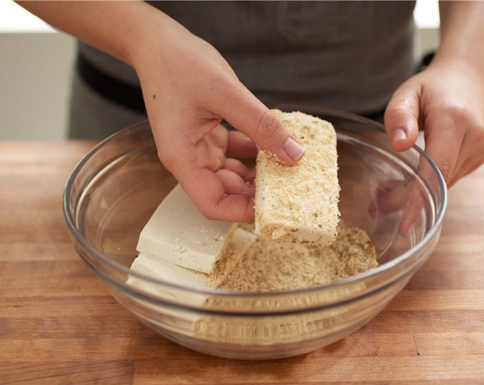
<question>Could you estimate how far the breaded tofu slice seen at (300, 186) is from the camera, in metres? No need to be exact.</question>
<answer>0.55</answer>
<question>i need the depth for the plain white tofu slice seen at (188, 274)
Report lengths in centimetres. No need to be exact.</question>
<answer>54</answer>
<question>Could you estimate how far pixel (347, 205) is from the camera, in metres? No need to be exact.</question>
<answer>0.62</answer>
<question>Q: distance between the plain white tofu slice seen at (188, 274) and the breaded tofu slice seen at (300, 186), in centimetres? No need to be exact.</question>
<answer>10</answer>
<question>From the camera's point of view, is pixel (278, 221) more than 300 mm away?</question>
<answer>yes</answer>
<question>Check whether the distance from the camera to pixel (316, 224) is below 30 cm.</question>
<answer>no</answer>
